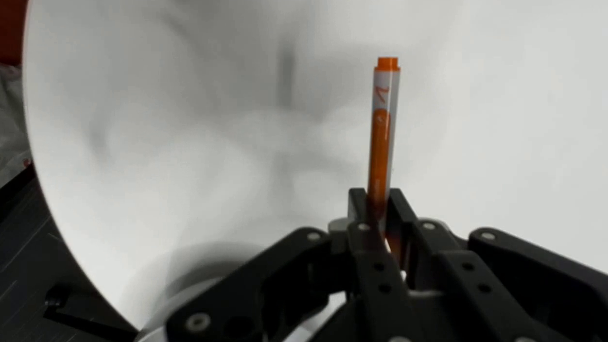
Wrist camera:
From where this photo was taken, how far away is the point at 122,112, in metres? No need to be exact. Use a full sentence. The depth of the point at 122,112 is 0.24 metres.
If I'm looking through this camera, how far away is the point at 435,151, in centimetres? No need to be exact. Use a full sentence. The camera sees the point at 435,151 at a depth of 28 centimetres.
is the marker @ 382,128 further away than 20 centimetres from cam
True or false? False
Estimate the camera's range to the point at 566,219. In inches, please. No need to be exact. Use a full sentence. The camera is separated from the point at 566,219 by 13 inches.
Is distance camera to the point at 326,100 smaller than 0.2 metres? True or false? False
